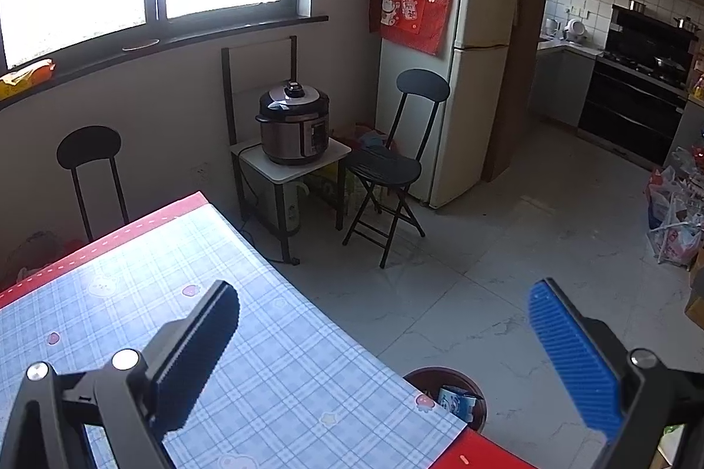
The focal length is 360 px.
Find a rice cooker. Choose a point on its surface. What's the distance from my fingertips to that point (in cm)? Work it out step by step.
Where the fingertips would meet: at (384, 277), depth ≈ 13.1 cm
Rice cooker: at (295, 112), depth ≈ 124.0 cm
Forward = object depth - fingertip depth = 124.0 - 13.1 = 110.9 cm
Right of the fingertips ≈ -31.9 cm
Down from the fingertips ≈ -28.5 cm
Total distance = √(forward² + right² + down²) = √(110.9² + (-31.9)² + (-28.5)²) = 118.9 cm
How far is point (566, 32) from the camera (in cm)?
296.2
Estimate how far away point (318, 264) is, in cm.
151.9
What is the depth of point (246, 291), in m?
0.49
